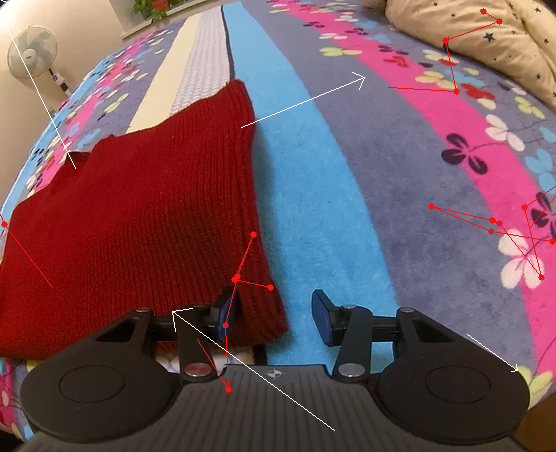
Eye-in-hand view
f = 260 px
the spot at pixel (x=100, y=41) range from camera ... 1.24m
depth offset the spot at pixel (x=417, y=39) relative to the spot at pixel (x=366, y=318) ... 0.34m
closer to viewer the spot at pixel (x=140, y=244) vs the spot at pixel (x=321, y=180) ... The spot at pixel (x=140, y=244)
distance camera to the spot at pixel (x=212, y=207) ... 0.15m
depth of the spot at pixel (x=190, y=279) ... 0.15m
